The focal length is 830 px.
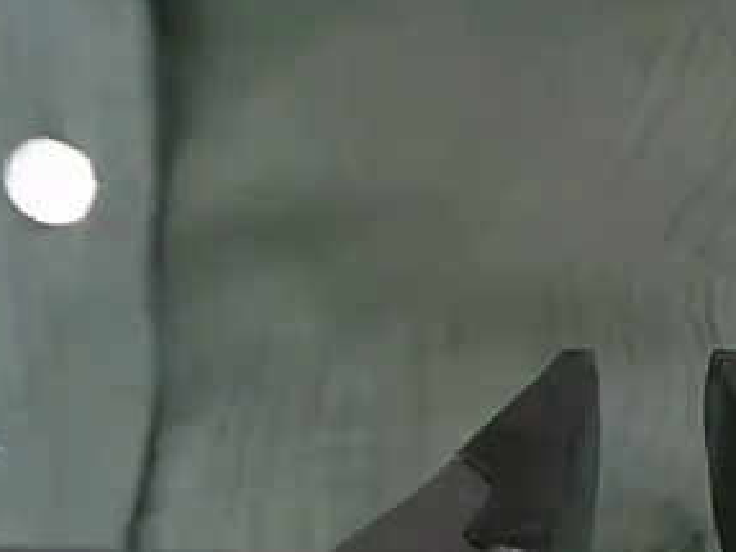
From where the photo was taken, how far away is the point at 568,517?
0.234 ft

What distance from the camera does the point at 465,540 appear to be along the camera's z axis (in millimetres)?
59

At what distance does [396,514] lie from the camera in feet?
0.21

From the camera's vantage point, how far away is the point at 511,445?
7.4 centimetres

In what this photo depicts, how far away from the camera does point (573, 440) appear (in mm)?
76

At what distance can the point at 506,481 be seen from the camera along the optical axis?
6.7cm
